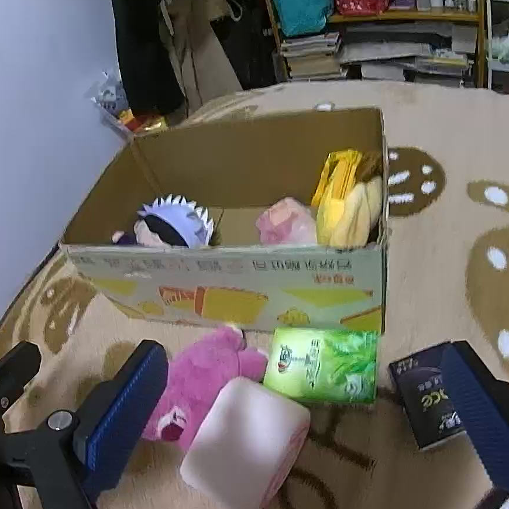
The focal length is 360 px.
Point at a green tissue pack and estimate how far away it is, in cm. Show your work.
Position in the image: (324, 365)
Opposite edges: (267, 363), (377, 369)
Apparent size = √((377 - 267)² + (369 - 363)²) = 110 px
Physical size ≈ 7.3 cm
Distance from the camera = focal length × physical size / apparent size = 360 × 7.3 / 110 = 23.9 cm
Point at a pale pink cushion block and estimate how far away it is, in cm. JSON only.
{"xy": [248, 442], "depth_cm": 17.7}
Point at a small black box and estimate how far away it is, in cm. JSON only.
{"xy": [423, 403], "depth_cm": 20.2}
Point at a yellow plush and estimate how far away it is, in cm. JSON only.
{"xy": [347, 202], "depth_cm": 23.6}
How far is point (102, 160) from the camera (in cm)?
118.5
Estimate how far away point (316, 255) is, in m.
0.192
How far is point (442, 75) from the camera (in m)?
1.058
